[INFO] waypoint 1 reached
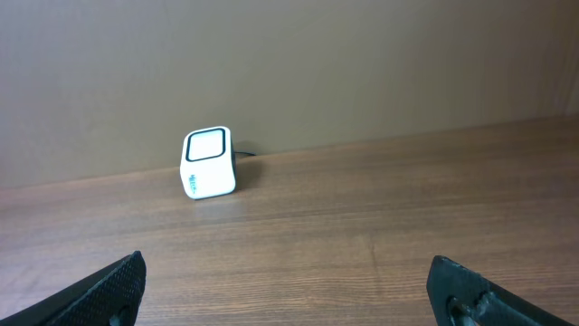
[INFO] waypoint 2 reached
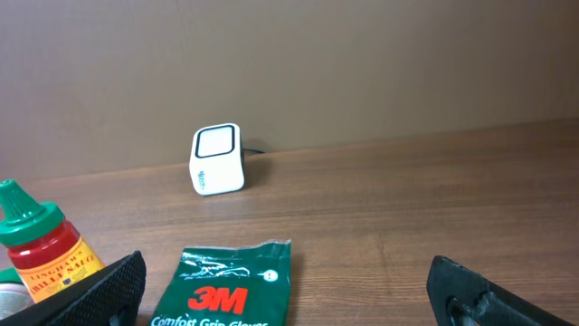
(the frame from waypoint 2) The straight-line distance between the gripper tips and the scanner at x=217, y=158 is 16.8 in.
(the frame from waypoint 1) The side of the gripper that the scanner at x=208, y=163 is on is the left.
